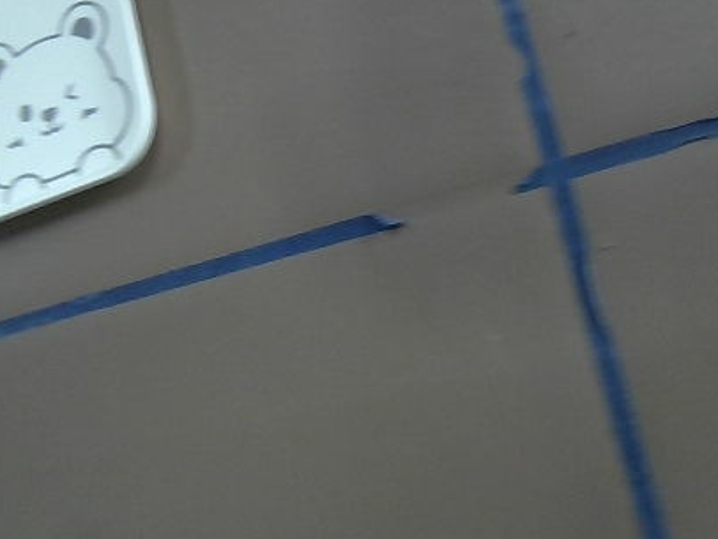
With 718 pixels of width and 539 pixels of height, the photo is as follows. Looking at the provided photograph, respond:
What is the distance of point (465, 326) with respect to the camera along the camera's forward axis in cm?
36.9

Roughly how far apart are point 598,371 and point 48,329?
299mm

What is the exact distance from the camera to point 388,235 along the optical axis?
1.263 ft

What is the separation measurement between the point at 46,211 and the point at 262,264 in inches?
5.73

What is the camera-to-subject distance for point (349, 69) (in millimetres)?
397

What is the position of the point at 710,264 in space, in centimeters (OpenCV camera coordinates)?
(14.1, -0.2, 33.1)

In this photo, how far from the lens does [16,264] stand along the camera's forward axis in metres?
0.473

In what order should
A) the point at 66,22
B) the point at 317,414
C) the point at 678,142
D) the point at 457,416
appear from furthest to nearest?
the point at 66,22 > the point at 317,414 > the point at 457,416 > the point at 678,142

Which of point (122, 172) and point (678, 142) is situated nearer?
point (678, 142)

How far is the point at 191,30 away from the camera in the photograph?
17.10 inches

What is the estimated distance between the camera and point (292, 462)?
399mm

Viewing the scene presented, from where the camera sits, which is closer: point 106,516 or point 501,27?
point 501,27

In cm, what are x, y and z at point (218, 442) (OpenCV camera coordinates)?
(-7.1, 8.8, 41.5)

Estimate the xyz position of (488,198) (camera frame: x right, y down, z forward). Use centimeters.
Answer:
(5.8, -3.2, 36.7)

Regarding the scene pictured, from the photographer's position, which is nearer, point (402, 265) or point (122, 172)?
point (402, 265)

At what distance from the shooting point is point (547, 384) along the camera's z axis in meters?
0.354

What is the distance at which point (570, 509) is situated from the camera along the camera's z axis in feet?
1.140

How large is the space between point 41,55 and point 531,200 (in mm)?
301

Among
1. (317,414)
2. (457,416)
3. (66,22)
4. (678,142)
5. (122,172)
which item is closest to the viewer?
(678,142)

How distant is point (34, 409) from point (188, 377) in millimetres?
105

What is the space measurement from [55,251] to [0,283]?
1.75 inches

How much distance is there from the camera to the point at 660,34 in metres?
0.342

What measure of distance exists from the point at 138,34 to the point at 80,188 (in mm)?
90
